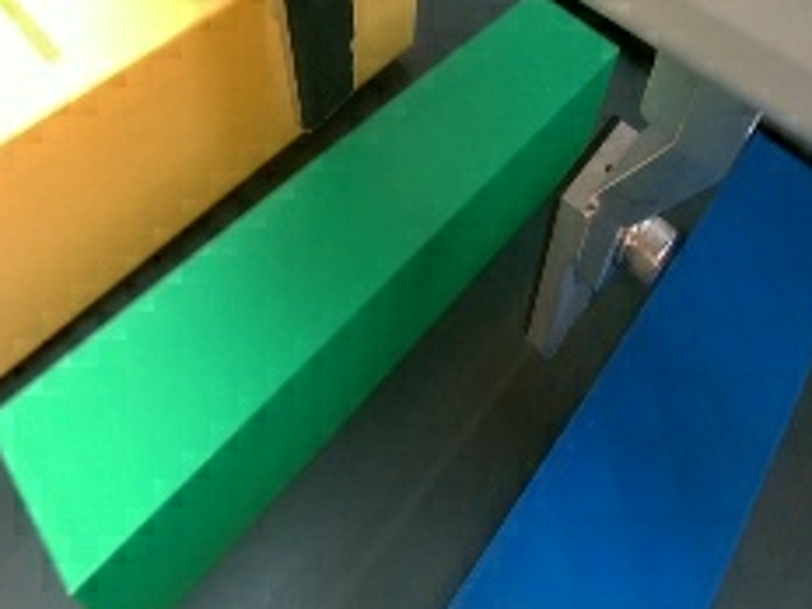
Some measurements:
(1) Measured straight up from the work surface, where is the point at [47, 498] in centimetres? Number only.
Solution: 3.5
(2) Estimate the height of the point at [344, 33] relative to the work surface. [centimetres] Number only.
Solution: 5.1
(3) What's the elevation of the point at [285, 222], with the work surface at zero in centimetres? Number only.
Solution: 3.6
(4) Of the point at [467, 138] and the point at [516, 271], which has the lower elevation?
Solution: point at [516, 271]
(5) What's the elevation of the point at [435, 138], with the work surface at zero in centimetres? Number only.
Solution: 3.6
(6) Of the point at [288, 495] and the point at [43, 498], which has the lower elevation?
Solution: point at [288, 495]
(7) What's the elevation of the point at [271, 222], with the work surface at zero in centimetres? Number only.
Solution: 3.6
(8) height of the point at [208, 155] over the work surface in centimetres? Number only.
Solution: 1.9
